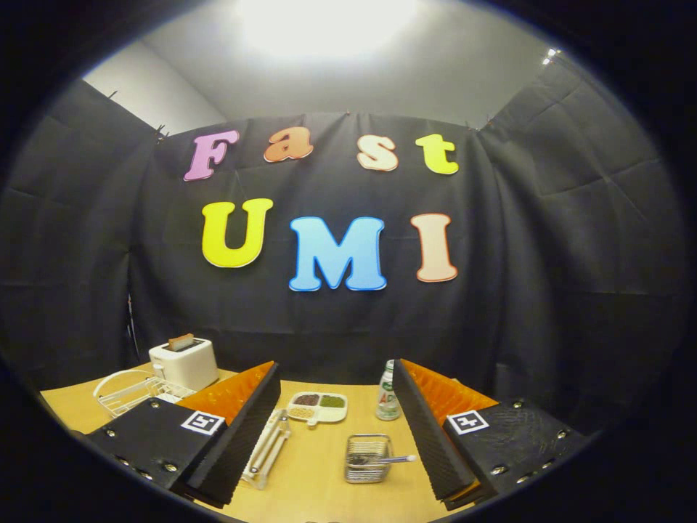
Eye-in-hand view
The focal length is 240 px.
**Question:** Say the depth of the spot at column 232, row 358. Report lengths in centimeters.
**Answer:** Approximately 79.0 cm.

**Question:** Camera distance of the spot at column 417, row 99? Report lengths in centimeters.
**Answer:** Roughly 152.5 cm from the viewpoint.

**Question:** What's the camera depth reading for the spot at column 377, row 427? Report lengths in centimeters.
**Answer:** It's 41.5 cm away.

**Question:** How far from the camera would you say the spot at column 168, row 221 is? Report lengths in centimeters.
**Answer:** Roughly 88.4 cm.

**Question:** i need the depth for the spot at column 461, row 293
Report lengths in centimeters.
**Answer:** The spot at column 461, row 293 sits about 88.6 cm away.

**Question:** At what distance from the camera does the spot at column 185, row 144 appear? Report lengths in centimeters.
**Answer:** Close to 98.2 cm.

**Question:** What is the direct line distance between the spot at column 461, row 293 and the spot at column 377, row 427? Report lengths in centimeters.
**Answer:** Around 67.6 cm.

**Question:** Range to the spot at column 434, row 291? Report lengths in centimeters.
**Answer:** Looks like 88.9 cm.

